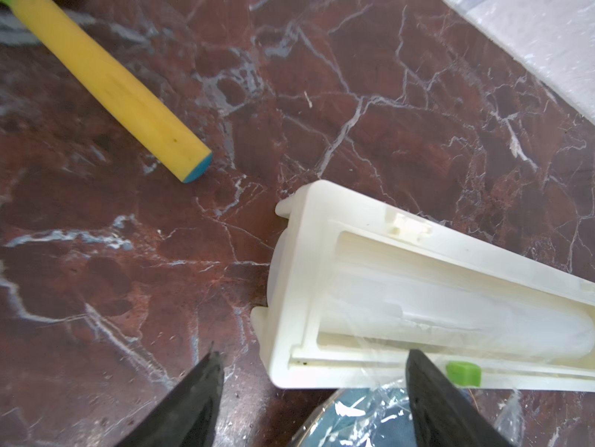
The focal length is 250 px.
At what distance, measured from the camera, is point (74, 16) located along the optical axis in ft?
0.501

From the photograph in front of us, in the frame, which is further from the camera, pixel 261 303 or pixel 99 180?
pixel 261 303

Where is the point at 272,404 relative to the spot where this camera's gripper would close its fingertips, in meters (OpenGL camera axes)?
(-0.025, -0.077, -0.095)

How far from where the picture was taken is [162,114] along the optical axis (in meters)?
0.144

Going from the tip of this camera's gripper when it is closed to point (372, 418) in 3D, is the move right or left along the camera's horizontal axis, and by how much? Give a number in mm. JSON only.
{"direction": "right", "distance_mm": 52}

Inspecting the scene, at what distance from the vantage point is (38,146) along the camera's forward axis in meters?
0.147

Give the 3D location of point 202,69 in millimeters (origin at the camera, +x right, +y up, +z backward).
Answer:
(-64, 99, -175)

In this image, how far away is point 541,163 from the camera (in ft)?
1.033

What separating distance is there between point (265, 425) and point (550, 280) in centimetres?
24.9

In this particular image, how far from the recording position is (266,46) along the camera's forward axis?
190mm

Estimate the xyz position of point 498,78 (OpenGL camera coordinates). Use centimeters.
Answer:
(24.3, 16.4, -28.4)

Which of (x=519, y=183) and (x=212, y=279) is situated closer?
(x=212, y=279)

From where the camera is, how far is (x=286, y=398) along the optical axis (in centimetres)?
19.3

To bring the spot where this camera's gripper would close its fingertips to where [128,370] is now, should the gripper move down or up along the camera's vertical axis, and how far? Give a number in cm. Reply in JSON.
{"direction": "down", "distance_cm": 3.4}

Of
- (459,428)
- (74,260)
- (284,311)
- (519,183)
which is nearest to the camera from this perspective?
(459,428)

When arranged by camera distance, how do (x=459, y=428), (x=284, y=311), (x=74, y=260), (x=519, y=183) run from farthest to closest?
1. (x=519, y=183)
2. (x=74, y=260)
3. (x=284, y=311)
4. (x=459, y=428)

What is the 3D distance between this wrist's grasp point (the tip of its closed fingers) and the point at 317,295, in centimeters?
3.0

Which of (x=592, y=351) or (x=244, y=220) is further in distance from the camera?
(x=592, y=351)

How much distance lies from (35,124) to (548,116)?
0.529 m

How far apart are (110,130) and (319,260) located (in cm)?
14.6

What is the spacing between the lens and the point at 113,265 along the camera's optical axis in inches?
6.22

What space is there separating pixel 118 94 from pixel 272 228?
0.113 meters

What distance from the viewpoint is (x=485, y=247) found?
161 millimetres

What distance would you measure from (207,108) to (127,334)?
0.473ft

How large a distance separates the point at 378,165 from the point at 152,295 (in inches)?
7.81

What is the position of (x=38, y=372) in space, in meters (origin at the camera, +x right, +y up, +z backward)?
(-0.141, -0.076, -0.147)

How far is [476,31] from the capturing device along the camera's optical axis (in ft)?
0.891
